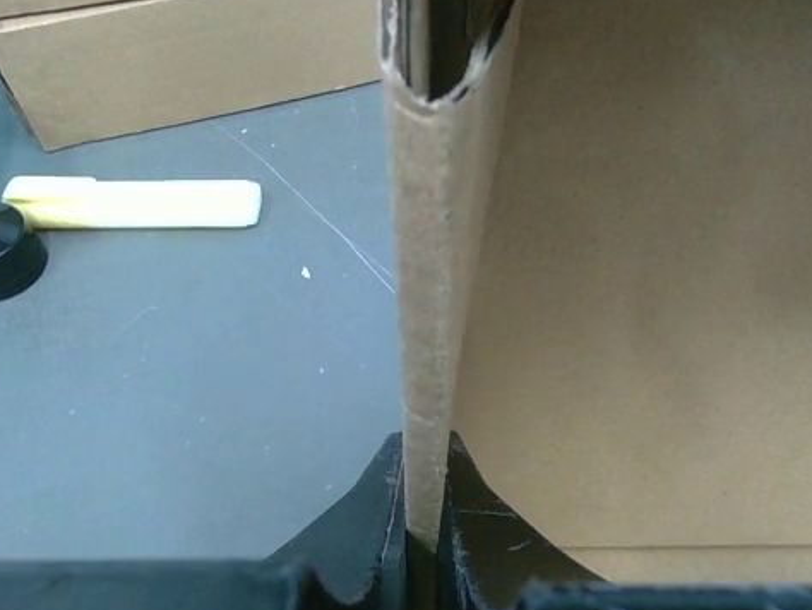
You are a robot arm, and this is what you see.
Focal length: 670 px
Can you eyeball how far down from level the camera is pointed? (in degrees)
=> 51
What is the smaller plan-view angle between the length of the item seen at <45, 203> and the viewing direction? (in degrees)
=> 86
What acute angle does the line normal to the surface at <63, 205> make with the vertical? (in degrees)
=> 42
